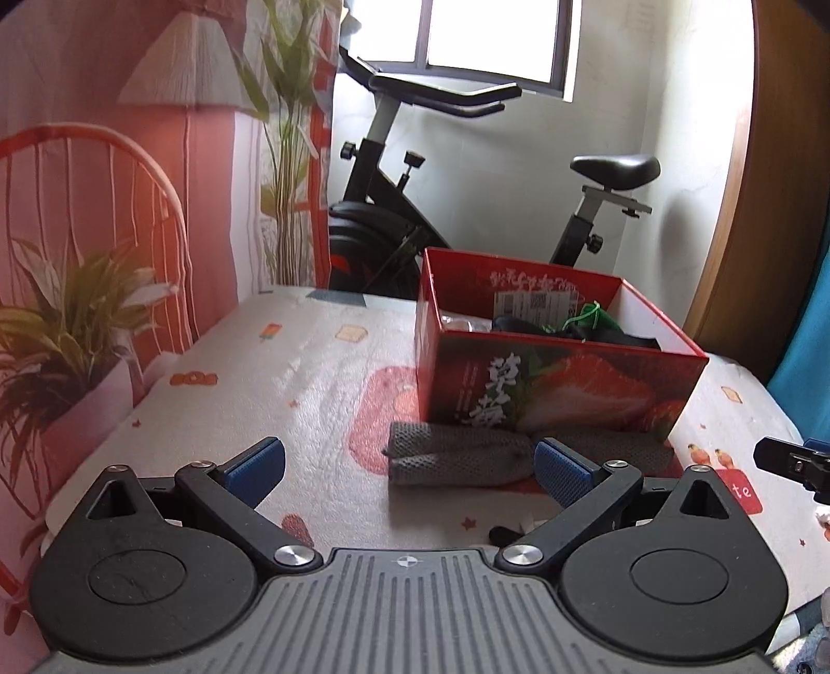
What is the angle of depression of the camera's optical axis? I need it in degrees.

around 29°

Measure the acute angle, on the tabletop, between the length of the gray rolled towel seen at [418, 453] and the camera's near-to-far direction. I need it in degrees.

around 80°

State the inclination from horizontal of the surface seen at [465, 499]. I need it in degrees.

around 0°

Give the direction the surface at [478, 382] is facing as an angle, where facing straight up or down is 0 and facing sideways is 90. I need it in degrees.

around 90°

